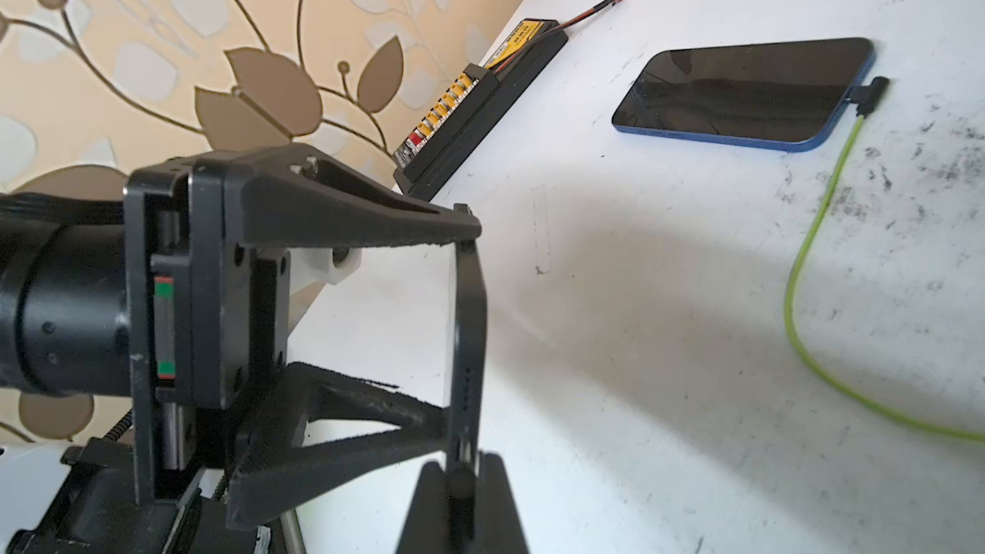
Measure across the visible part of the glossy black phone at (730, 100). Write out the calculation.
Physical span ≈ 14.8 cm
Edges: (617, 108), (848, 93)
Span in the image = √((848 - 617)² + (108 - 93)²) = 231 px
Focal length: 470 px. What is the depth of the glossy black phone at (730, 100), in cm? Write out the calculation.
Distance from the camera = focal length × physical span / span in the image = 470 × 14.8 / 231 = 30.1 cm
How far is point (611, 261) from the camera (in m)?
0.301
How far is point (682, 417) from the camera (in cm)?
21.8
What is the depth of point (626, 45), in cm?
43.5
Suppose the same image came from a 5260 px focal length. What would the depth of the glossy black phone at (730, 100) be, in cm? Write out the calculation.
Distance from the camera = focal length × physical span / span in the image = 5260 × 14.8 / 231 = 337.0 cm
